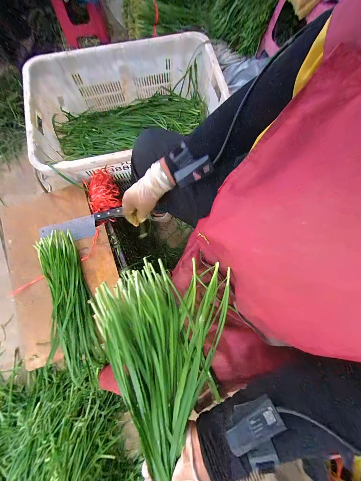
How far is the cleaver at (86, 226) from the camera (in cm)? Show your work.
Edges: (40, 237), (123, 215)
Physical size ≈ 27.4 cm
Size in the image = √((123 − 40)² + (237 − 215)²) = 86 px
Focal length ≈ 170 px
Depth = focal length × physical size ÷ size in the image = 170 × 27.4 ÷ 86 = 54.2 cm
